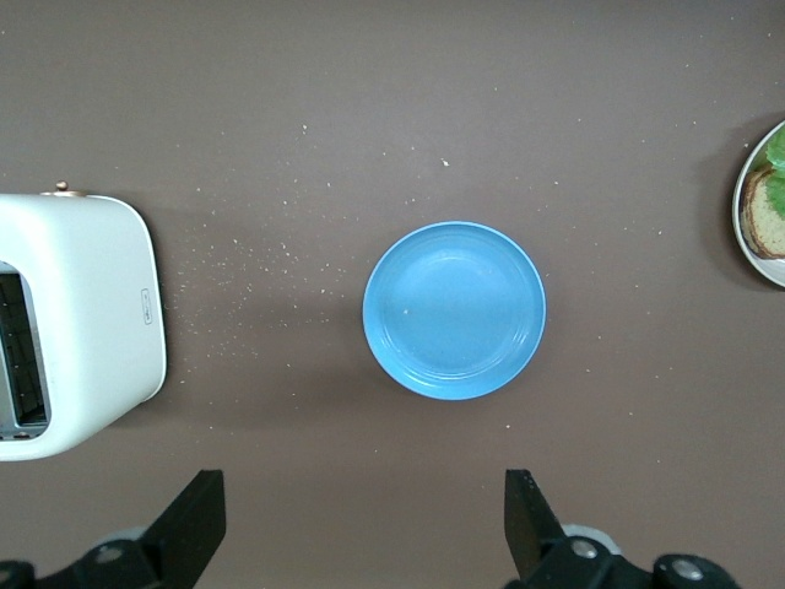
[request] Which image half, left or right, should the arm drop a lid in so it is on the other side from the toaster?
a. right
b. left
[reply] a
[request] To set a cup down right next to the toaster, which side of the image should it go on, left or right?
a. right
b. left
[reply] b
